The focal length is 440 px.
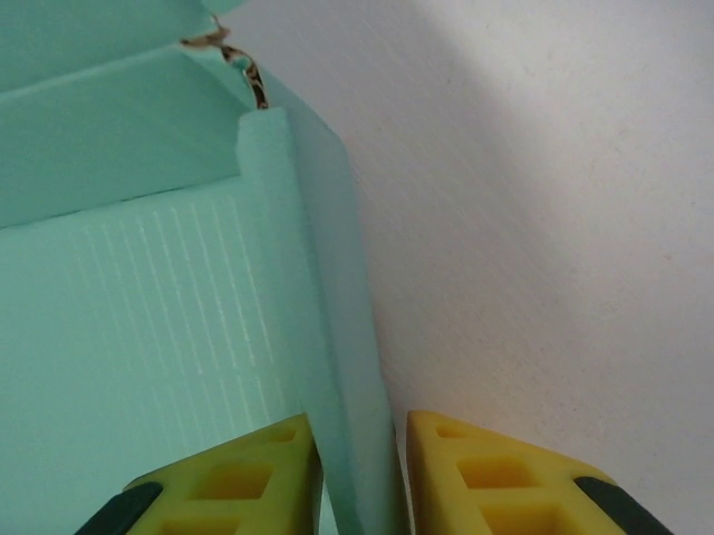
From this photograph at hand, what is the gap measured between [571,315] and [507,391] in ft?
0.071

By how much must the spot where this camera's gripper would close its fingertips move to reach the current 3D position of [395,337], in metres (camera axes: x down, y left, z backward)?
(-0.020, -0.007, -0.002)

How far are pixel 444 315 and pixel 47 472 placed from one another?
0.365 feet

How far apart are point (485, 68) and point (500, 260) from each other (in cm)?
3.8

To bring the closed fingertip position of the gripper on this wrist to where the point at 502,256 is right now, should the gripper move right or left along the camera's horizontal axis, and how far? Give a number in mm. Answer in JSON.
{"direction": "right", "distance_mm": 29}

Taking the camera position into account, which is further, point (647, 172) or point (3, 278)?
point (3, 278)

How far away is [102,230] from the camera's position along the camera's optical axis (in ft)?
0.321

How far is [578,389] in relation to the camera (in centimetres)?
9.3

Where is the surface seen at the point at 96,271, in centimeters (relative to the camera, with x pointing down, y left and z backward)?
(0.1, 6.1, -10.0)

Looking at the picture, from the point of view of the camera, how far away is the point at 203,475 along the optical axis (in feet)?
0.216

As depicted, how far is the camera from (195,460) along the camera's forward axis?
0.070m

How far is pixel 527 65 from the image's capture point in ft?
0.269

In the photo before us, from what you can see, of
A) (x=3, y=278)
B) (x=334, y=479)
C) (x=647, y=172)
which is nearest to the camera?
(x=334, y=479)

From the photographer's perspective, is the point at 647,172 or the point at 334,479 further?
the point at 647,172

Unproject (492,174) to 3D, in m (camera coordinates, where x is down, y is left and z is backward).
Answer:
(-0.018, -0.027, -0.087)

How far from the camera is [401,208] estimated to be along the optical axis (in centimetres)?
9.1

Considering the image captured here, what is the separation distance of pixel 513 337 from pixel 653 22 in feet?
0.210

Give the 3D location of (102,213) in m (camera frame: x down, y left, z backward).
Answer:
(-0.012, 0.058, -0.097)

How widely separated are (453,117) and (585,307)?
0.047 meters

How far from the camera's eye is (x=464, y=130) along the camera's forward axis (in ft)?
0.282

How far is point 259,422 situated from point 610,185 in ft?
0.296

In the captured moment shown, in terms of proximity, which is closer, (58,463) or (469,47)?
(469,47)

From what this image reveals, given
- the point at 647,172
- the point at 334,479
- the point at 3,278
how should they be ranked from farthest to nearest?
the point at 3,278 > the point at 647,172 > the point at 334,479

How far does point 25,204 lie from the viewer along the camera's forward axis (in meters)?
0.096

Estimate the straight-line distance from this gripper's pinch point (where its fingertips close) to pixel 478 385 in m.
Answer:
0.027

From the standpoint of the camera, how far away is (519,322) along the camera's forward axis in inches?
3.62
